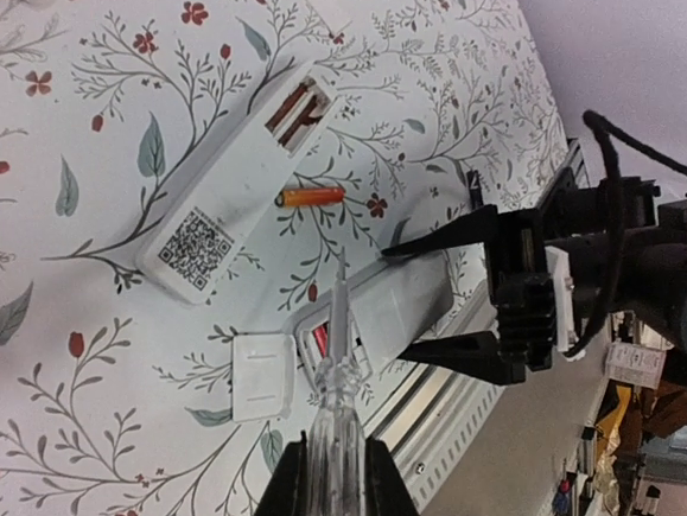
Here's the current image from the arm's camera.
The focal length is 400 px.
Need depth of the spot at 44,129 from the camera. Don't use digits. Five inches
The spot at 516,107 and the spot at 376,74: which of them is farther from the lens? The spot at 516,107
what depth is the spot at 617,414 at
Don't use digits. Thirty-nine inches
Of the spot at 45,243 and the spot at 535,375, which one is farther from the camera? The spot at 535,375
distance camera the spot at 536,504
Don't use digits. Twenty inches
